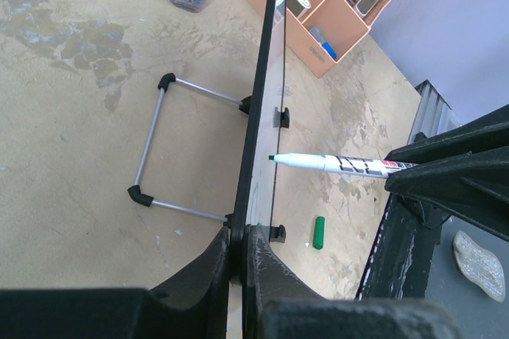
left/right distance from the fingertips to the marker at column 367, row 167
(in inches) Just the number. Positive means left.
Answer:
-2.7
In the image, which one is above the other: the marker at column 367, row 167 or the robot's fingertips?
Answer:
the marker at column 367, row 167
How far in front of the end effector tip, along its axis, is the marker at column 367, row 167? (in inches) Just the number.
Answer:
1.8
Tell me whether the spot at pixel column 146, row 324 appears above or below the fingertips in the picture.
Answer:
below
